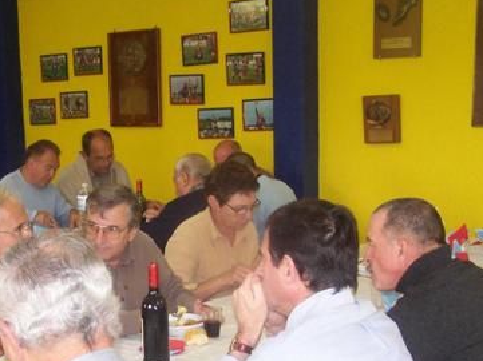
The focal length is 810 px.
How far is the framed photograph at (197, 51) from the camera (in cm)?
633.6
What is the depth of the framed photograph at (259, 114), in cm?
609.8
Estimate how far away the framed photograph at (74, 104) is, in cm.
737.9
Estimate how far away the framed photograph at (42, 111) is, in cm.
766.0
